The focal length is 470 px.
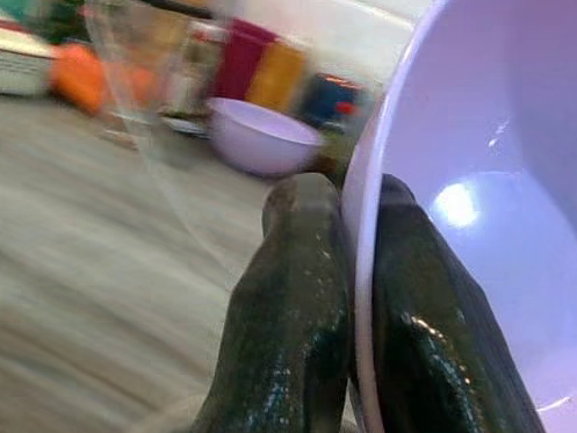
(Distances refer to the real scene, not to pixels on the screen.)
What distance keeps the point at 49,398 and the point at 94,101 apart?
40.1cm

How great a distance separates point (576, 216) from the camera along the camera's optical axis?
13.6cm

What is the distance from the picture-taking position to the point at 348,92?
2.064ft

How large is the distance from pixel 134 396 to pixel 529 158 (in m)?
0.188

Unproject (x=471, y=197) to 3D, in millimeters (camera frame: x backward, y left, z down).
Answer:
(-128, -51, -5)

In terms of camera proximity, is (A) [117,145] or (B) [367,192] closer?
(B) [367,192]

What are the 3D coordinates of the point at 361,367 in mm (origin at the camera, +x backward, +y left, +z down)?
(-65, -10, 20)

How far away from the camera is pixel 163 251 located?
0.334 metres

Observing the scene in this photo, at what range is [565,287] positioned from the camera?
0.137 metres

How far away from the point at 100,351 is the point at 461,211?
0.605 feet

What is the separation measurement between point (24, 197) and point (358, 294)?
0.330m

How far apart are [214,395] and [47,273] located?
241mm

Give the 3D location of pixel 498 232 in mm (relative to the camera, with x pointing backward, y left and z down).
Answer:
(-130, -59, 4)

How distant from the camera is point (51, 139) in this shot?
17.22 inches

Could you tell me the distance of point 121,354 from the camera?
23.4 centimetres

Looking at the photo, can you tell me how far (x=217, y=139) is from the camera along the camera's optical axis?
0.545 meters

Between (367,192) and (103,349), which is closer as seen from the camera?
(367,192)

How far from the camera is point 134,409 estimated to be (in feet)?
0.686

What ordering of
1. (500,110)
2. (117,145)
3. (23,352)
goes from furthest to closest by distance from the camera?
(117,145) > (23,352) > (500,110)

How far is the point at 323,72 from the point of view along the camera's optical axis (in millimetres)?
648

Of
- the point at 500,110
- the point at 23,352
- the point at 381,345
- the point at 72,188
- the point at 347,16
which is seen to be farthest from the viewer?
the point at 347,16

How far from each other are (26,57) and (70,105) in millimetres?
76

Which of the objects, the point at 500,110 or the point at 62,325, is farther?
the point at 62,325
